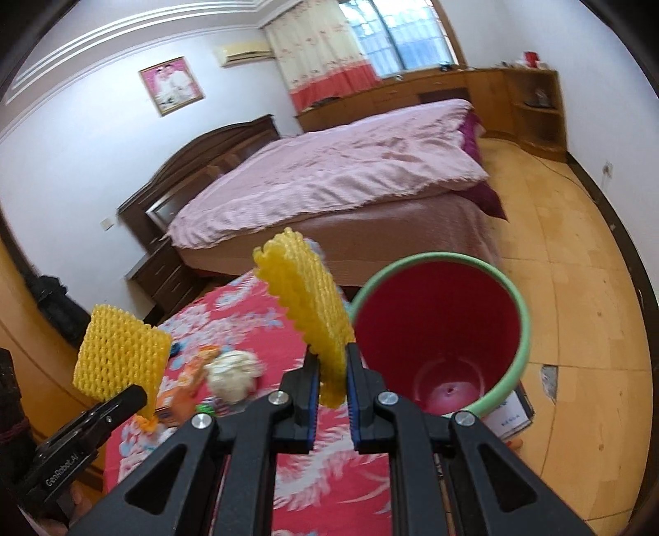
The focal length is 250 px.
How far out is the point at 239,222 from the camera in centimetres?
111.1

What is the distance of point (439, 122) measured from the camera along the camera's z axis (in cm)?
97.9

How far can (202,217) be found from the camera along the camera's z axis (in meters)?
1.46

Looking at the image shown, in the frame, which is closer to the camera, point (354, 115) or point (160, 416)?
point (160, 416)

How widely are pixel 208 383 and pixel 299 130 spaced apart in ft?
11.82

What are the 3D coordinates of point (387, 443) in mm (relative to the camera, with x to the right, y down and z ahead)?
(17, 47, 64)

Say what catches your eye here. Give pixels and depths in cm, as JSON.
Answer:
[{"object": "bin", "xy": [523, 326], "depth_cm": 20.8}]

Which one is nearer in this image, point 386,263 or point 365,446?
point 365,446

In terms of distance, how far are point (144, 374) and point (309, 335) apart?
0.482 ft

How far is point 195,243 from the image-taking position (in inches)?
55.12

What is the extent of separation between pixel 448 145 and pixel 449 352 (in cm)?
58.6

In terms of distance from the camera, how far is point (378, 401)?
74 mm

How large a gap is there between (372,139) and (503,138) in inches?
71.35

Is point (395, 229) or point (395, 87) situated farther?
point (395, 87)

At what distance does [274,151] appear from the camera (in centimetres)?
214.6

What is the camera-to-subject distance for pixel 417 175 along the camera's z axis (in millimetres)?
611

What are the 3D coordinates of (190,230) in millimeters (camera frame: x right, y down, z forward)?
(-934, -371, 1470)

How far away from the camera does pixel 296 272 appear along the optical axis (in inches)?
3.59
